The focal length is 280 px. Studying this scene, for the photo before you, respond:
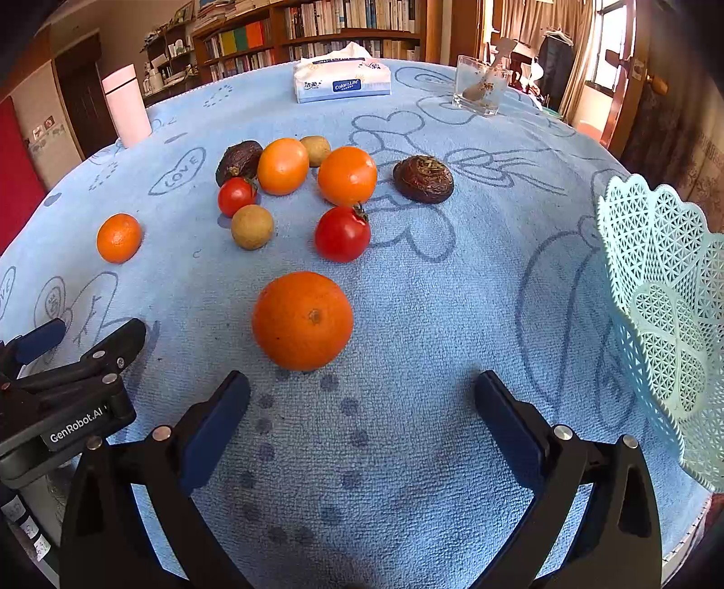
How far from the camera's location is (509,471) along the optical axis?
0.080 metres

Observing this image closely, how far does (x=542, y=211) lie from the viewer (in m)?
0.166

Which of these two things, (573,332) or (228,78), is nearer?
(573,332)

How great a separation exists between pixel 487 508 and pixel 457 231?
0.141 metres

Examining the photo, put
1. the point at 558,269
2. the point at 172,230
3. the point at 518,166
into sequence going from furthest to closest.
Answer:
the point at 518,166 → the point at 172,230 → the point at 558,269

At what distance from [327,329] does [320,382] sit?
2.7 centimetres

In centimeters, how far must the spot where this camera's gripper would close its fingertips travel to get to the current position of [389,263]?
5.7

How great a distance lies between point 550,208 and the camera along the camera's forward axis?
0.169 m

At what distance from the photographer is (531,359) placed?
0.108 metres

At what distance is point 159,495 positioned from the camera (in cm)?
3.7

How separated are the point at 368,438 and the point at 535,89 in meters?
3.580

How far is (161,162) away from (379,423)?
1.116ft

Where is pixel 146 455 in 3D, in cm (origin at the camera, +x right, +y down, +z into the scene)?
(-5.6, 4.2, 4.8)

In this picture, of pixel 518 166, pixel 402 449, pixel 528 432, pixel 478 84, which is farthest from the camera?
pixel 478 84

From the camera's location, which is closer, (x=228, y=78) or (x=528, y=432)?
(x=528, y=432)

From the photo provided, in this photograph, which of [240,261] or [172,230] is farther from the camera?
[172,230]

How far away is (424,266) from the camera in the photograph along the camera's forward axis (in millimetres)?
139

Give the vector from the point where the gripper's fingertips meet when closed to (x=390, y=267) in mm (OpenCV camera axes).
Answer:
(15, -51, 10)

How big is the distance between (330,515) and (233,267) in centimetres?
13.0

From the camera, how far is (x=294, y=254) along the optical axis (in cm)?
14.7

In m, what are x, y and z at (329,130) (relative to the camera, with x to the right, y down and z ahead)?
(-0.028, -0.158, 0.231)

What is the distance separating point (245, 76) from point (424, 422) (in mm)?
579

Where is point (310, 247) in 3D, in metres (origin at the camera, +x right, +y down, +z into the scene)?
(-0.027, -0.027, 0.150)

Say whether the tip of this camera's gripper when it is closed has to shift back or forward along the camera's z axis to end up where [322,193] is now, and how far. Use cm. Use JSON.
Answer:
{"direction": "forward", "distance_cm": 3.3}

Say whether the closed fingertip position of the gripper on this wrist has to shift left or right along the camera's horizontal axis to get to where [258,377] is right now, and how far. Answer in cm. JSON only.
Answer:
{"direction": "left", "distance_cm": 4.4}

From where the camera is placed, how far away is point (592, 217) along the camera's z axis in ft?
0.534

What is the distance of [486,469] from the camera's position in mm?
82
